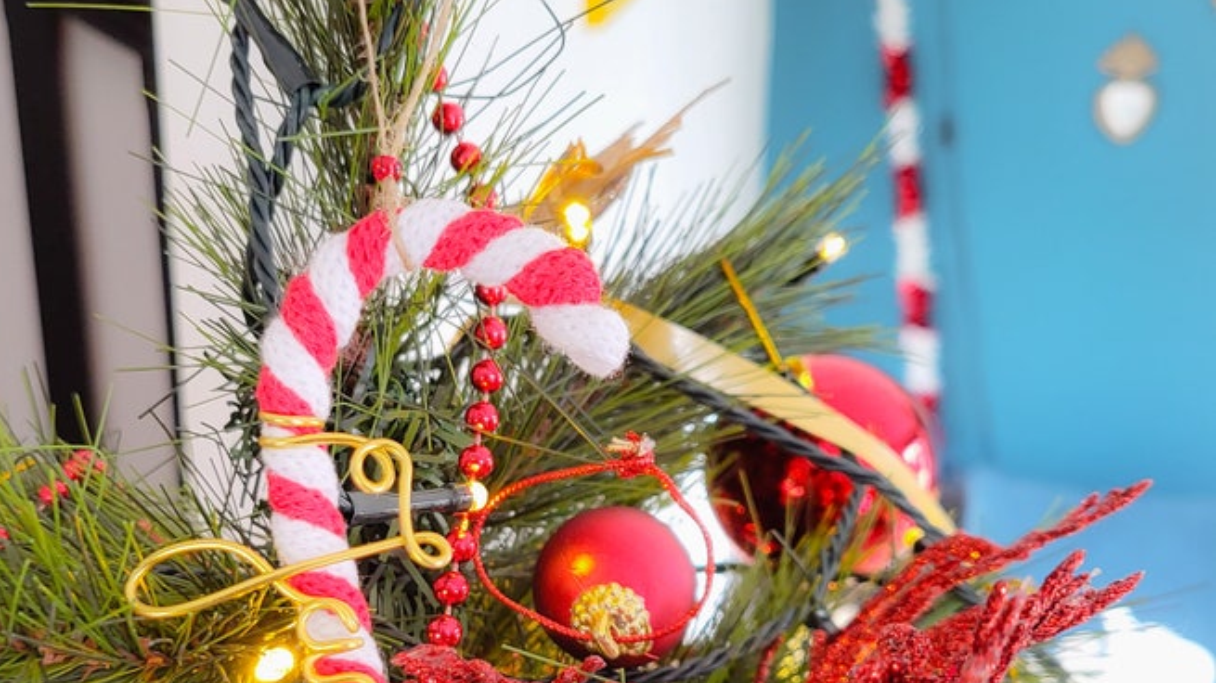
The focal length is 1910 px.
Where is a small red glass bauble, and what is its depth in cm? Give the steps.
Location: (821, 492)
Edge pixels: (723, 528), (921, 405)
Span in pixels = sqrt((921 - 723)^2 + (528 - 405)^2) = 233 px
Real span: about 6.6 cm
Depth = focal length * real span / span in pixels = 1910 * 6.6 / 233 = 54.1 cm
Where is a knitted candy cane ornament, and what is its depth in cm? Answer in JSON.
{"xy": [340, 589], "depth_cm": 31.3}
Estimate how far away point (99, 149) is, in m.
0.583
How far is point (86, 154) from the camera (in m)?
0.585
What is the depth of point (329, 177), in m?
0.375
